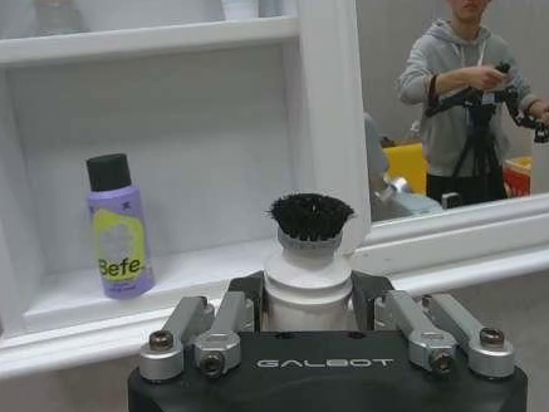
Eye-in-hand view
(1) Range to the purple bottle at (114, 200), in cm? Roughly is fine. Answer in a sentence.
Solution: The distance between the lens and the purple bottle at (114, 200) is 37 cm.
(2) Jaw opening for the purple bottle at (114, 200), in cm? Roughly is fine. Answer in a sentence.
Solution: The physical width of the purple bottle at (114, 200) comes out to 4 cm.
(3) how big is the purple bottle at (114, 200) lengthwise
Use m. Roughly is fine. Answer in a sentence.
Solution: From one end to the other, the purple bottle at (114, 200) is roughly 0.11 m.
